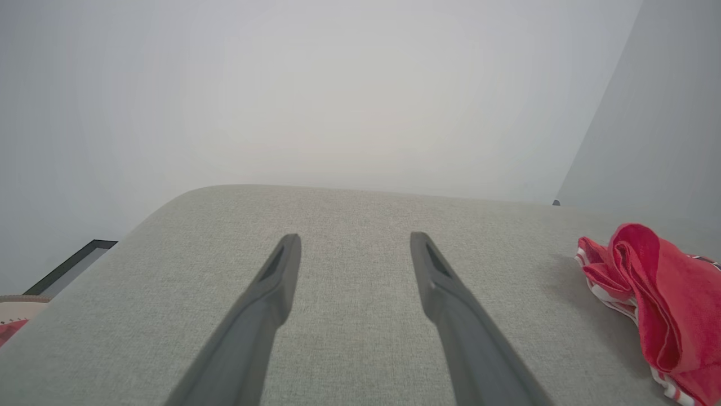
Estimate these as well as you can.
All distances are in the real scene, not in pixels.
The straight-line distance between point (635, 252) and point (633, 167) is 0.516 m.
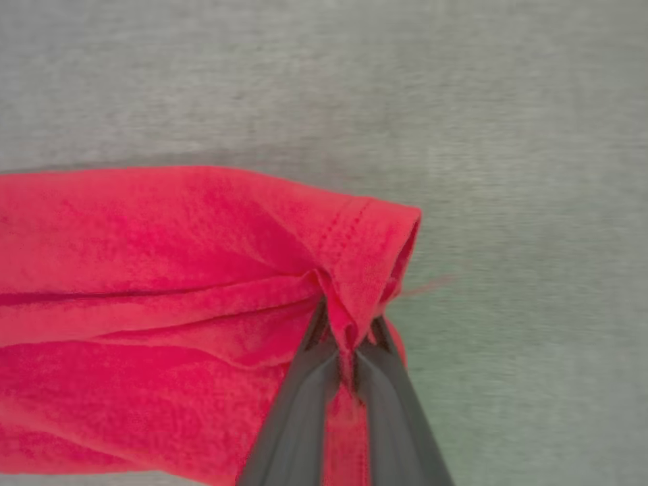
The straight-line distance between point (387, 353) and point (600, 298) is 0.127 m.
